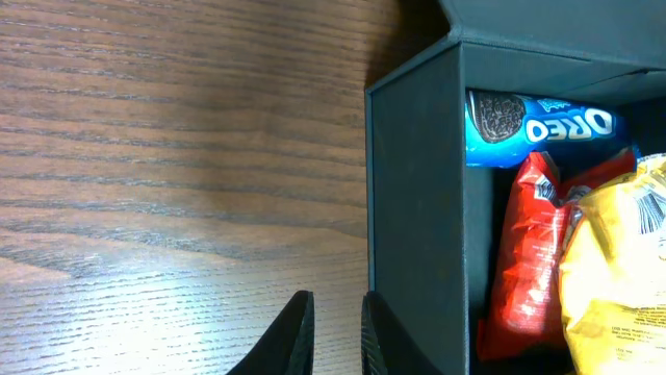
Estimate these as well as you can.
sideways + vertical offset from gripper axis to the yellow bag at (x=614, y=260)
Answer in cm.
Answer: Right by 15.2 centimeters; down by 4.3 centimeters.
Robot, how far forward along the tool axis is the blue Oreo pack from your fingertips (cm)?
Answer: 12.1 centimeters.
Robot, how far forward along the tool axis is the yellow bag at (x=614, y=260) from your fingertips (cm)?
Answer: 7.5 centimeters.
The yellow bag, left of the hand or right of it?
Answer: Right.
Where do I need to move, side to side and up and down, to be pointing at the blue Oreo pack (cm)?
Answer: Right by 10.6 centimeters; up by 1.9 centimeters.
